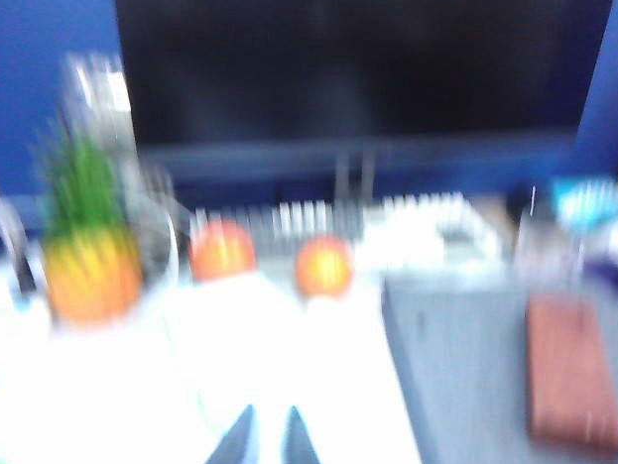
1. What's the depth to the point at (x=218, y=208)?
I'd say 73.4 cm.
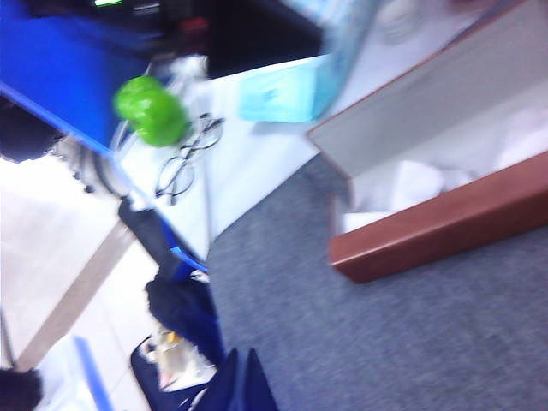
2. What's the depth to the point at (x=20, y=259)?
I'd say 242.3 cm.
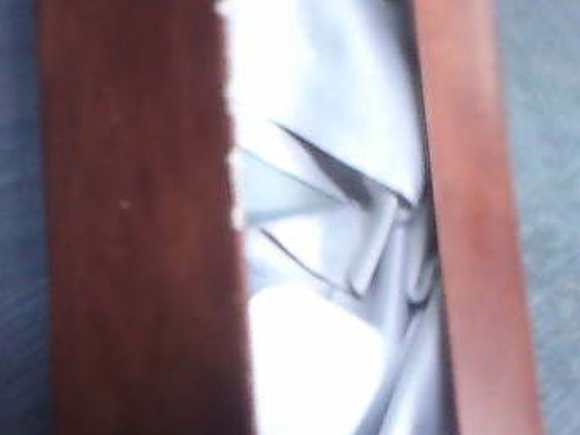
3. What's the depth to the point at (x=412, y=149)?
I'd say 14.0 cm.
